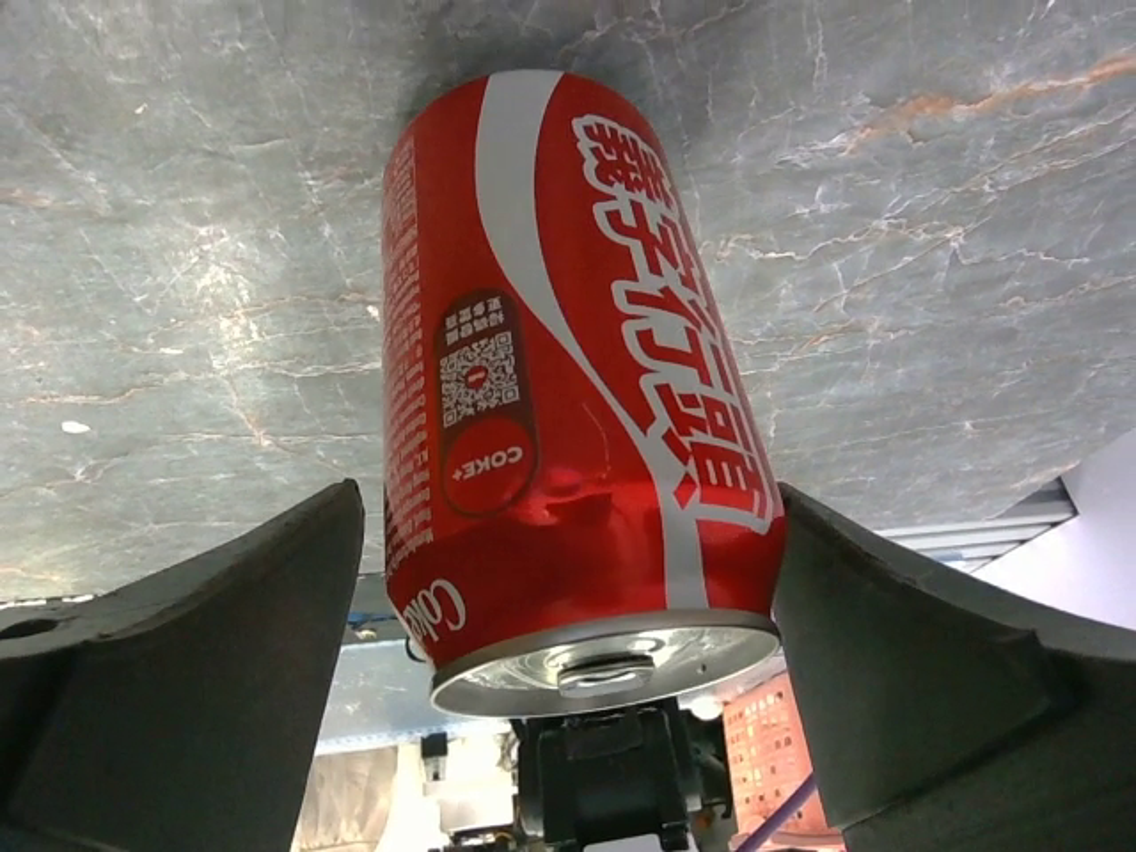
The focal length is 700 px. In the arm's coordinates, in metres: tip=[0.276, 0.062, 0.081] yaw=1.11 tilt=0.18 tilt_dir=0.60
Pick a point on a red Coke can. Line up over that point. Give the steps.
Red Coke can: at (586, 524)
Spot straight below the gripper: (518, 269)
Offset right in the picture ≈ 0.000 m
Offset up in the picture ≈ 0.051 m, ignoring height (the point only appears below the landing spot because of the viewpoint)
Picture right, in the arm's axes = (cos(yaw), sin(yaw)) = (cos(1.11), sin(1.11)) = (0.445, 0.896)
Picture up, in the arm's axes = (-sin(yaw), cos(yaw)) = (-0.896, 0.445)
Move = offset right * picture right + offset up * picture up = 0.000 * (0.445, 0.896) + 0.051 * (-0.896, 0.445) = (-0.046, 0.023) m
New position = tip + move = (0.276, 0.062) + (-0.046, 0.023) = (0.230, 0.085) m
Distance to move = sqrt((-0.046)^2 + 0.023^2) = 0.051 m
Already lined up (within 0.02 m)? 0.051 >= 0.02, so no
